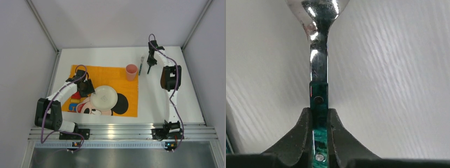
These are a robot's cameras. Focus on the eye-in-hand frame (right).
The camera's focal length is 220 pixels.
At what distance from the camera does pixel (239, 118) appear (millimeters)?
157 mm
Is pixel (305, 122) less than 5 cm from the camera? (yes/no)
no
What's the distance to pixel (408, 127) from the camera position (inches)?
6.8 in
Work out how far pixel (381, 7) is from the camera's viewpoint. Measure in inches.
5.3 in
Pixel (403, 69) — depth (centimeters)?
15.3 cm
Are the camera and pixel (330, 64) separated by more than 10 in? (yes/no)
no
